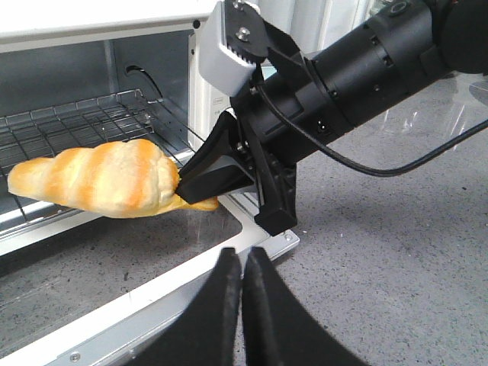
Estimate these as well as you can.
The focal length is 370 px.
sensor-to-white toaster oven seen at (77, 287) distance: 331 millimetres.
